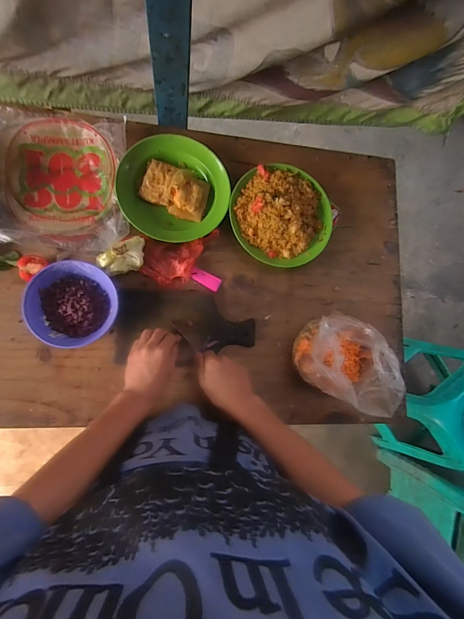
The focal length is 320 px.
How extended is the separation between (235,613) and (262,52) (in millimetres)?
909

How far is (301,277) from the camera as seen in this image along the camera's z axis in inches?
27.45

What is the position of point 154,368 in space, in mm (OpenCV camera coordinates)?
(-124, 94, 515)

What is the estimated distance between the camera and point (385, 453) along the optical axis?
158.3 centimetres

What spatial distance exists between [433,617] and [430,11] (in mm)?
934

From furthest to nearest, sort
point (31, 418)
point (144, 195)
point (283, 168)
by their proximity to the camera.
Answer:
point (283, 168), point (144, 195), point (31, 418)

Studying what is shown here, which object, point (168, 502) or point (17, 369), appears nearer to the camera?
point (168, 502)

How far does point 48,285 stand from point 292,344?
47.2 centimetres

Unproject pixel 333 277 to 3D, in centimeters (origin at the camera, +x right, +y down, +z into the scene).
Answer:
(22.7, -7.0, 71.8)

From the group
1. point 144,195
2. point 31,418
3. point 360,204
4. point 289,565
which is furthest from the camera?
point 360,204

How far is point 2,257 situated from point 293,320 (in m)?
0.566

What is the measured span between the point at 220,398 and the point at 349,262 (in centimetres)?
43.3

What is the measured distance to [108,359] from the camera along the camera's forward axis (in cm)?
59.4

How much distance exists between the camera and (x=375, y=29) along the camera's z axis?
67.8 centimetres

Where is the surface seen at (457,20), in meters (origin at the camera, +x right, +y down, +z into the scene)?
(0.446, -0.571, 0.637)

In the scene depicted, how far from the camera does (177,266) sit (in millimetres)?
633

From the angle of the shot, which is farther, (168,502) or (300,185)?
(300,185)

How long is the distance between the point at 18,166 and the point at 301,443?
27.67 inches

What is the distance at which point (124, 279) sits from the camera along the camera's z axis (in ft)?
2.011

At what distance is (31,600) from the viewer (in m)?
0.197

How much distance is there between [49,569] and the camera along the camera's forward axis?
223 millimetres

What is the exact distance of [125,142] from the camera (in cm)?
67.0

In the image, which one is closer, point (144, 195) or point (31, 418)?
point (31, 418)
